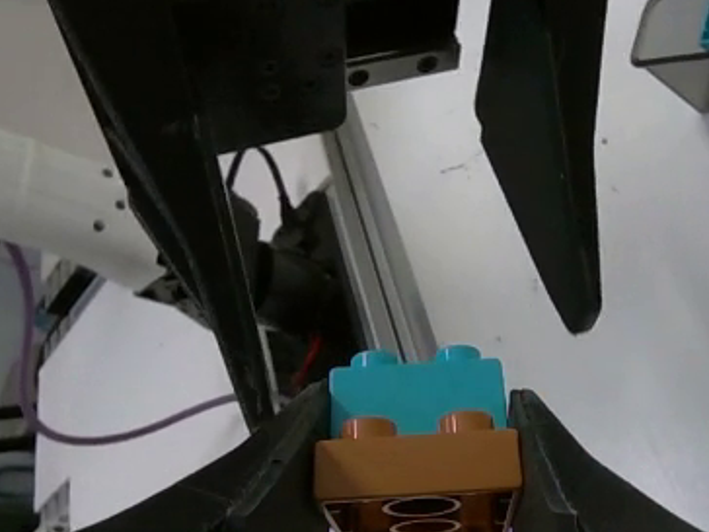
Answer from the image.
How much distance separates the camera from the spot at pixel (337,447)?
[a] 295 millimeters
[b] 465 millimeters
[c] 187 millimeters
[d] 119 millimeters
[d]
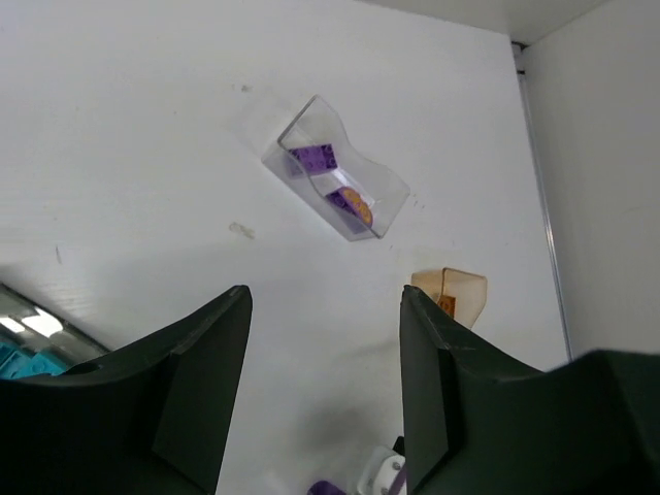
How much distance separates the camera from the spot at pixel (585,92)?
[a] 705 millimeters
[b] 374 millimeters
[a]
